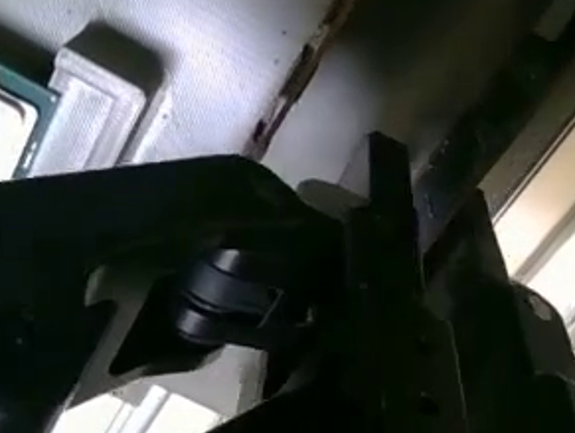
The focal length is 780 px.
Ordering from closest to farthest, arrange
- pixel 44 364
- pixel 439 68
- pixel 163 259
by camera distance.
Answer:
1. pixel 44 364
2. pixel 163 259
3. pixel 439 68

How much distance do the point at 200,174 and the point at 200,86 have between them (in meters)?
0.051

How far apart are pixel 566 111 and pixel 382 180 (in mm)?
53

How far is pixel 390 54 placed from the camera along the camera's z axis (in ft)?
0.491

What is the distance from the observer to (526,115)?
0.463 ft

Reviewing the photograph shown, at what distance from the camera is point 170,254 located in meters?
0.096

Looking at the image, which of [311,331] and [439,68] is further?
[439,68]

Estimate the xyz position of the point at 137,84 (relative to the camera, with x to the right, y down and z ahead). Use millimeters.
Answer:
(-28, -25, 151)

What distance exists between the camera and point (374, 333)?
88 mm

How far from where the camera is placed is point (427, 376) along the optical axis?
0.277 feet

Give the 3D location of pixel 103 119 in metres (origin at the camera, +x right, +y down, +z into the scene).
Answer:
(-0.034, -0.018, 0.154)

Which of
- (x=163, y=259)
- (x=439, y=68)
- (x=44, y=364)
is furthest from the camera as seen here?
(x=439, y=68)

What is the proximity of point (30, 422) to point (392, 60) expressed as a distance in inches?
4.03

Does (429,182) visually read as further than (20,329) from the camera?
Yes

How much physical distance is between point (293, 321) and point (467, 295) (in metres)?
0.030

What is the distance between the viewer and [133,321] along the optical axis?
0.316 ft

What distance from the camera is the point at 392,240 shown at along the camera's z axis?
0.369 feet

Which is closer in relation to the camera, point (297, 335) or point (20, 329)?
point (20, 329)

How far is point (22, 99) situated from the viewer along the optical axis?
152mm

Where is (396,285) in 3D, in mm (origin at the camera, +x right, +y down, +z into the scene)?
(14, 9, 100)

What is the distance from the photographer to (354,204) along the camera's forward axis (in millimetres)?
122

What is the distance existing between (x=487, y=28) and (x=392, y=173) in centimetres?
3.5
